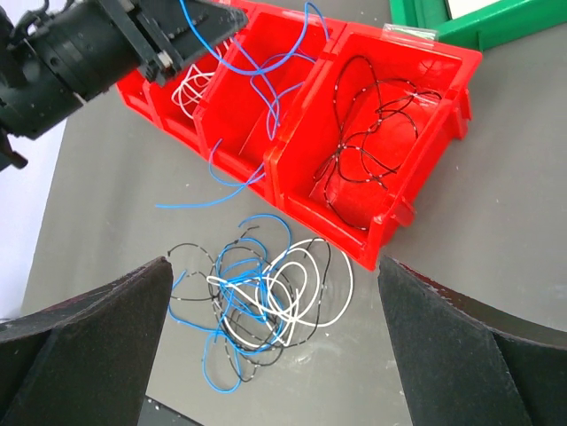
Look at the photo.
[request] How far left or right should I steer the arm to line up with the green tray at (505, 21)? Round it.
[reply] right: 18 centimetres
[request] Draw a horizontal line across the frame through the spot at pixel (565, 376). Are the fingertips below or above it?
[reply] above
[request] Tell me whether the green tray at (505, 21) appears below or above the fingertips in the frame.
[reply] above
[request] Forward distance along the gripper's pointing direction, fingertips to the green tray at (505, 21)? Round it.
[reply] 21 centimetres
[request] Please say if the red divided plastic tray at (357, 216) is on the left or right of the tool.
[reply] right
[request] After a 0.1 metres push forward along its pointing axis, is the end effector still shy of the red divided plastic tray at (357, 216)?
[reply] yes
